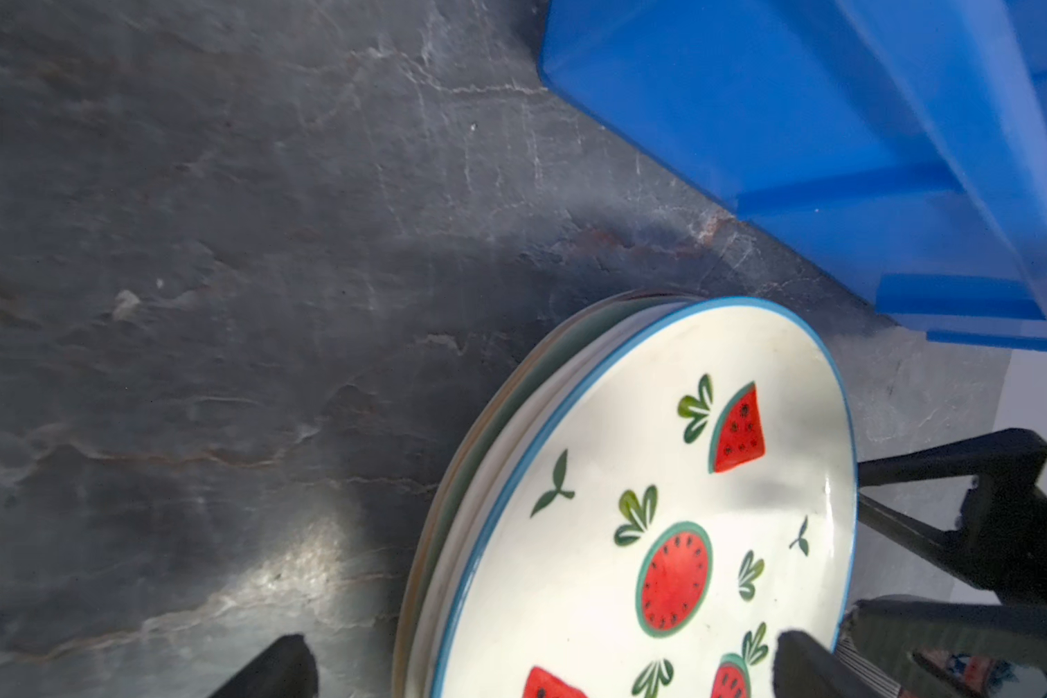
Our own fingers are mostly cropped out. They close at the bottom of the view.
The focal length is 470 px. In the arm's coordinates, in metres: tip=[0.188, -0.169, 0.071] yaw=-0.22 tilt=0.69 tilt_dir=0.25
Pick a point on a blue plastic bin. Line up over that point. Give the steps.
Blue plastic bin: pixel (933, 133)
Spot straight below the gripper: (469, 608)
Offset right in the picture ~ 0.088 m
Offset up in the picture ~ 0.102 m
Picture right, in the arm's axes = (cos(yaw), sin(yaw)) = (cos(-0.22), sin(-0.22)) = (0.976, -0.218)
Picture up, in the arm's axes = (-sin(yaw), cos(yaw)) = (0.218, 0.976)
Move = offset right * picture right + offset up * picture up = 0.088 * (0.976, -0.218) + 0.102 * (0.218, 0.976) = (0.108, 0.080) m
New position = tip + move = (0.188, -0.169) + (0.108, 0.080) = (0.296, -0.089) m
Length of the move = sqrt(0.108**2 + 0.080**2) = 0.134 m
Lined up before the move (within 0.02 m)? 0.134 >= 0.02, so no
